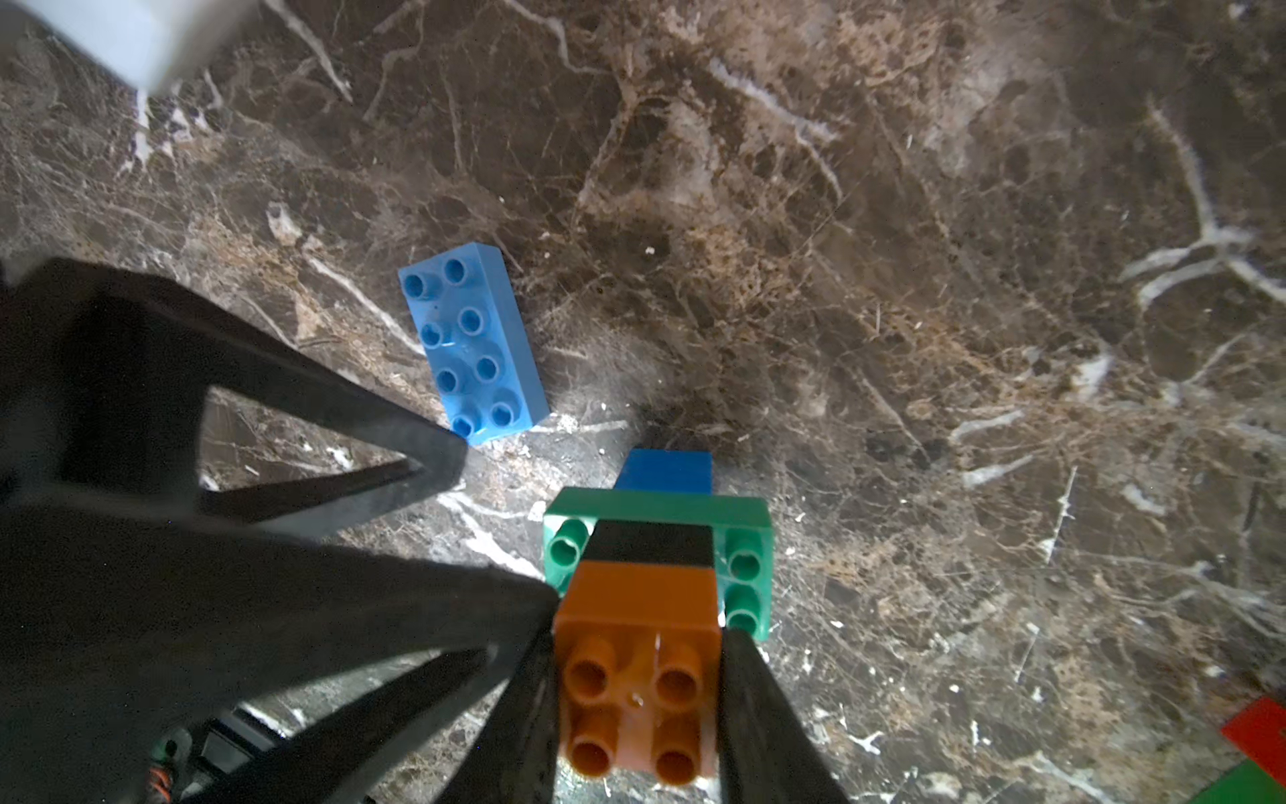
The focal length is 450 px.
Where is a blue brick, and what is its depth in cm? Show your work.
Position in the image: (457, 289)
Opposite edges: (428, 360), (524, 328)
Span in the image = sqrt((524 - 428)**2 + (360 - 328)**2) = 101 px
Real span ~ 3.6 cm
Depth = focal length * real span / span in the image = 450 * 3.6 / 101 = 16.0 cm
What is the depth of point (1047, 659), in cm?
17.2
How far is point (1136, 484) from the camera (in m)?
0.156
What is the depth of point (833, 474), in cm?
17.0
